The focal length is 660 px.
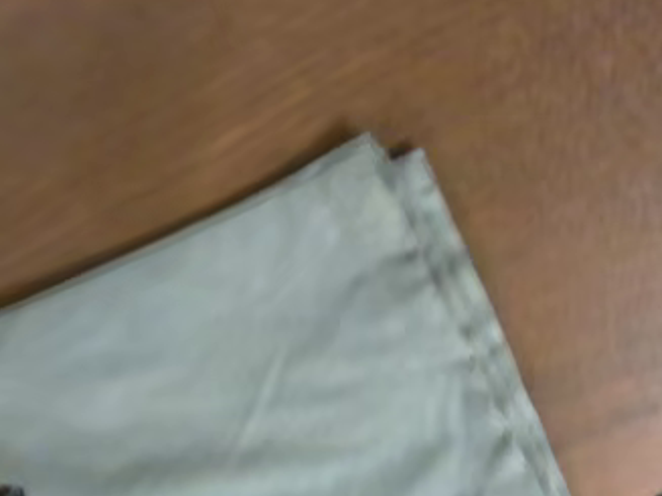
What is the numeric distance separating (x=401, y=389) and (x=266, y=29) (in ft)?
0.505

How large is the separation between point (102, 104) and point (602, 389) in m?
0.234

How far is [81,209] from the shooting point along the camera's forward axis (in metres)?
0.288

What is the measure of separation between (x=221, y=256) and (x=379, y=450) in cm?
10.4

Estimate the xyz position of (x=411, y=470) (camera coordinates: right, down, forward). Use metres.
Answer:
(0.033, 0.091, 0.264)

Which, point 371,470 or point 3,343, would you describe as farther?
point 3,343

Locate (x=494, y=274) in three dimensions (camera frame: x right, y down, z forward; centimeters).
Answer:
(6.3, 1.0, 25.3)

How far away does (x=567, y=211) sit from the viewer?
246 mm

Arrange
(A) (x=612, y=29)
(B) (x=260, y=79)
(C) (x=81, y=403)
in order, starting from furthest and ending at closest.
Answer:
(C) (x=81, y=403)
(B) (x=260, y=79)
(A) (x=612, y=29)

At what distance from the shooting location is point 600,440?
0.814 feet

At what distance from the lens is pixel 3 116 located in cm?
29.3

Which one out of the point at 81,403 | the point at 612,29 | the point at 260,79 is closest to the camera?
the point at 612,29

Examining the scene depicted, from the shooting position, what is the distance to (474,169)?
252 mm

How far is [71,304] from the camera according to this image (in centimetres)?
29.2

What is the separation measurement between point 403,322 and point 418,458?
0.056 meters

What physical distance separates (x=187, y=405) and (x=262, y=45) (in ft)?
0.507

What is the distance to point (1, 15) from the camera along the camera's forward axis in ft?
0.951

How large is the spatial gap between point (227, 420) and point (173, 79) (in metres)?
0.145

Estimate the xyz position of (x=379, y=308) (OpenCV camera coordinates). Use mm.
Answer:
(20, 25, 263)

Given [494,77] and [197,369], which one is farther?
[197,369]

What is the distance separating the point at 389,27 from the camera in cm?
25.6

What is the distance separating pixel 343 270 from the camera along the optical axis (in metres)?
0.265

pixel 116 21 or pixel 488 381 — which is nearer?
pixel 488 381
